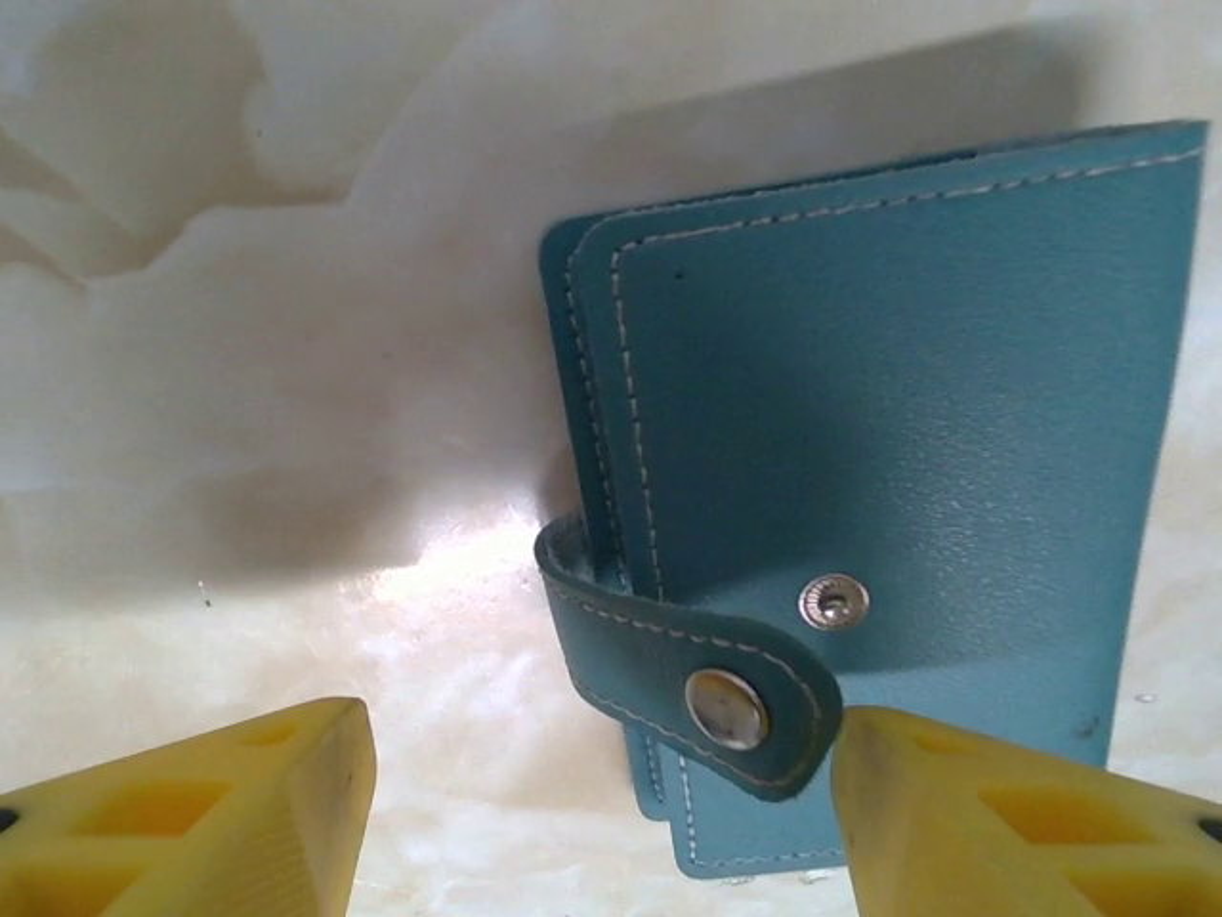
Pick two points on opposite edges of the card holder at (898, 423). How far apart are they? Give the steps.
Real span ~ 8.0 cm
Edge pixels: (539, 566), (1155, 468)
Span in the image = sqrt((1155 - 539)**2 + (566 - 468)**2) = 624 px
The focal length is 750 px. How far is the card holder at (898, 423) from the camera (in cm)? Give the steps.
Depth = focal length * real span / span in the image = 750 * 8.0 / 624 = 9.6 cm
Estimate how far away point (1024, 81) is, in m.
0.094
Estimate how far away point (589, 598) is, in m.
0.091
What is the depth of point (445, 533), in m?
0.112
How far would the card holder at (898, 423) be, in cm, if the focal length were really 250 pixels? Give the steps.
Depth = focal length * real span / span in the image = 250 * 8.0 / 624 = 3.2 cm
